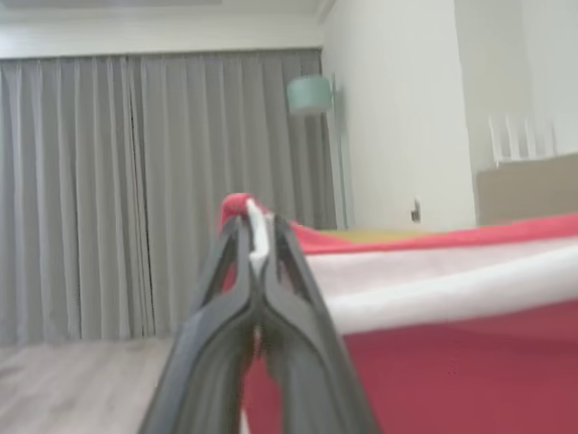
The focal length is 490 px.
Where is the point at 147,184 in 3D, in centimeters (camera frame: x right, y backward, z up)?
(-102.2, -352.2, 23.7)

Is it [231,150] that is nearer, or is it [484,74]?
[484,74]

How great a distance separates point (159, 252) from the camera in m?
3.525

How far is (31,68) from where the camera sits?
11.123ft

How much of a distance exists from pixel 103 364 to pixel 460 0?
8.419 feet

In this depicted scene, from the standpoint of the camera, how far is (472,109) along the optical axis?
1.861 m

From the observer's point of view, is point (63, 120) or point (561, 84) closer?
point (561, 84)

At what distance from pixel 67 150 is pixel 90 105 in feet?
1.211

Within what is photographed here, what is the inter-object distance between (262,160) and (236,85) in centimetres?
60.8

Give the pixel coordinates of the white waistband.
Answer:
[566, 259]

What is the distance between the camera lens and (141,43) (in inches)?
137.50

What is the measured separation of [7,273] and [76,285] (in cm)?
47.9

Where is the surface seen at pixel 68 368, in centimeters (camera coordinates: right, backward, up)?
(-124.7, -275.1, -86.1)

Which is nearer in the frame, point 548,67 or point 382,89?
point 548,67

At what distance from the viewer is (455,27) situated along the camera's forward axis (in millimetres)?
1877

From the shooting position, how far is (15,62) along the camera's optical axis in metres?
3.363

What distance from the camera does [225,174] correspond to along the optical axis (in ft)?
11.933

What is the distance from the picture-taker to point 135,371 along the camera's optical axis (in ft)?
8.716
